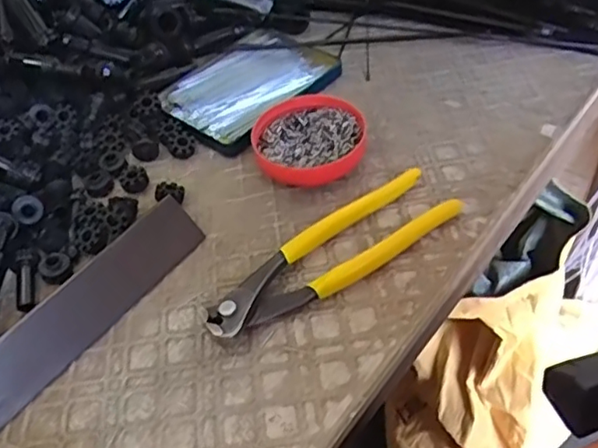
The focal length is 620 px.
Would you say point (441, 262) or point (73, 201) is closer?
point (441, 262)

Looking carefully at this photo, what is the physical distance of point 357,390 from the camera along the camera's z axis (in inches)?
12.27

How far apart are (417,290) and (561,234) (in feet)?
1.29

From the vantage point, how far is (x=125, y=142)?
0.46 metres

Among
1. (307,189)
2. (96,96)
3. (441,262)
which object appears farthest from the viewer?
(96,96)

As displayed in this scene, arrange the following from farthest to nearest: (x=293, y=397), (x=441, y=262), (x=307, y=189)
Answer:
(x=307, y=189)
(x=441, y=262)
(x=293, y=397)

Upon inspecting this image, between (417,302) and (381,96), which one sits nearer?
(417,302)

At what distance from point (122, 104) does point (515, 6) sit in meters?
0.33

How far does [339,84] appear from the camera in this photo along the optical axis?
1.646 feet

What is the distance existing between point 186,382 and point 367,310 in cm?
10.5

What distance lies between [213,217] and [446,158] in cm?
16.2

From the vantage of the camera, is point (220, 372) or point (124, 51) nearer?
point (220, 372)

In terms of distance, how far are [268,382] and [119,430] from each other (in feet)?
0.26

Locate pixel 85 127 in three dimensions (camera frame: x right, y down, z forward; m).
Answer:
(-0.161, -0.072, 0.466)

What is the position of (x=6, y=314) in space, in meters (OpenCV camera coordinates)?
(-0.178, 0.055, 0.378)

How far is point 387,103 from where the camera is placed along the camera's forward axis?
0.47 m

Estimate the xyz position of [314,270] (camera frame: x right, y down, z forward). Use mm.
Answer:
(9, 27, 367)

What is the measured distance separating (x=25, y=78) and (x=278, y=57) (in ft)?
0.68

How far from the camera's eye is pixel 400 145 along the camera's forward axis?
43.9 centimetres

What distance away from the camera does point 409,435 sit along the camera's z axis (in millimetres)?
974

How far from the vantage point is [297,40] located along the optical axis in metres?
0.55

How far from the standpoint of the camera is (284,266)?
1.201ft

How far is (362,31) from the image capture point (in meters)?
0.53
